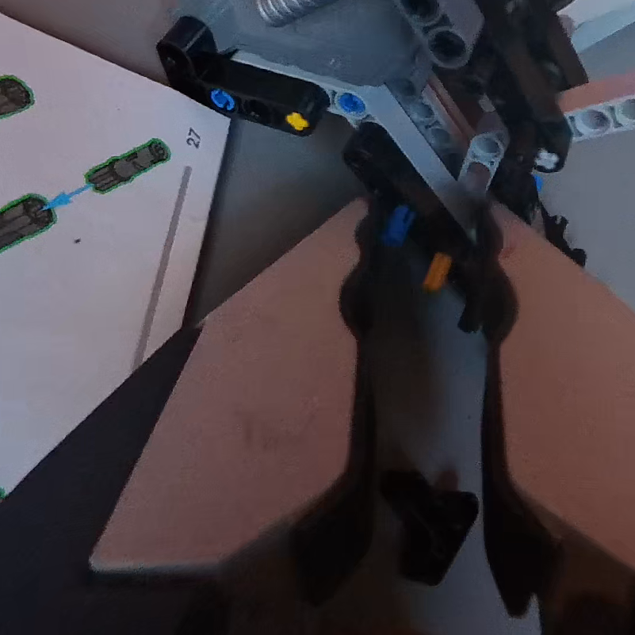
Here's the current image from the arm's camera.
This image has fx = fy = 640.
Estimate the distance between the camera and pixel <145, 273>. Roughly is fine. Spell it out.
five inches
Which is closest to the camera between pixel <577, 606> and pixel <545, 311>?
pixel <577, 606>
In three-dimensional space, how far apart are pixel <577, 606> and pixel <145, 273>? Roughly is fine. Spell it out.
four inches
In three-dimensional space, how far apart are pixel <545, 311> and pixel <8, 87>? Roughly is fine. Spell it out.
four inches
Estimate the distance between the camera and pixel <254, 317>. Roughly is fine. Spell it out.
four inches
Say whether pixel <262, 560> is located less than 4 inches from the camera that shot this. Yes or no?
yes
How do pixel <8, 87> and pixel <630, 589> compare, which is closer to the camera?
pixel <630, 589>
